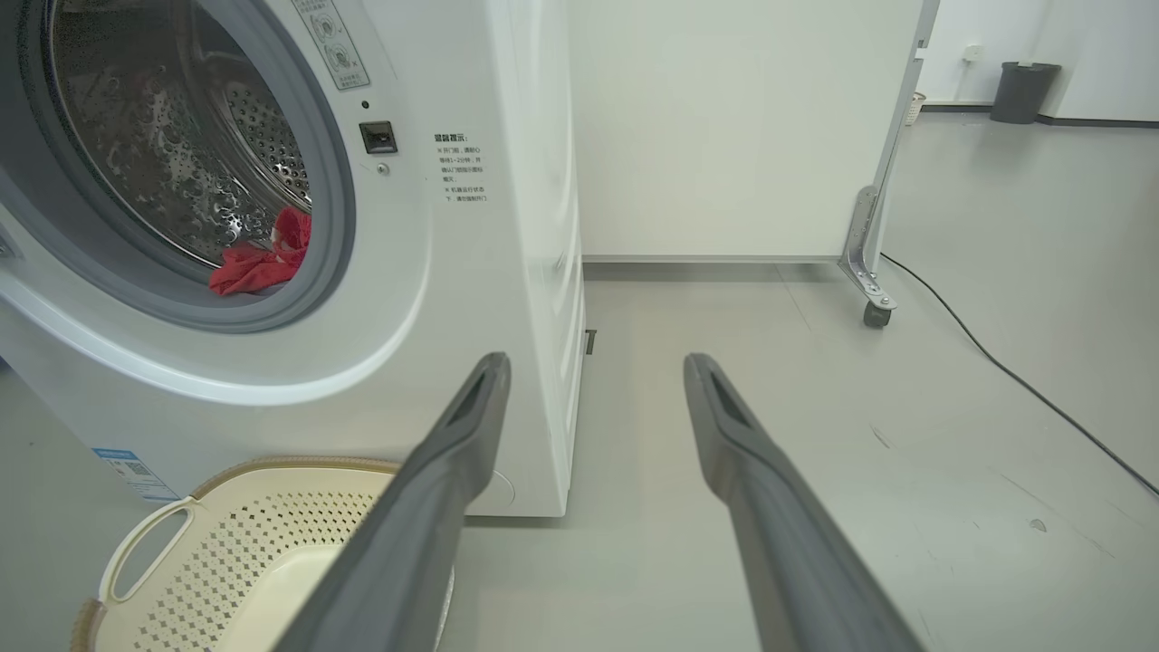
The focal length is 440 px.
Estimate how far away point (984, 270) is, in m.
1.030
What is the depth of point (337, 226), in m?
0.342
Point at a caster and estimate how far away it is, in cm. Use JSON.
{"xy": [874, 313], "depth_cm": 85.0}
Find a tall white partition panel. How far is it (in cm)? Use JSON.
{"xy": [724, 128], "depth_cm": 82.5}
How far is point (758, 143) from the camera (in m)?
0.834
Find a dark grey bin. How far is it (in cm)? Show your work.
Position in the image: (1022, 91)
Opposite edges: (998, 86), (1045, 97)
Apparent size = √((1045 - 998)² + (97 - 86)²) = 48 px
Real size ≈ 28.2 cm
Depth = focal length × real size / apparent size = 440 × 28.2 / 48 = 258.5 cm
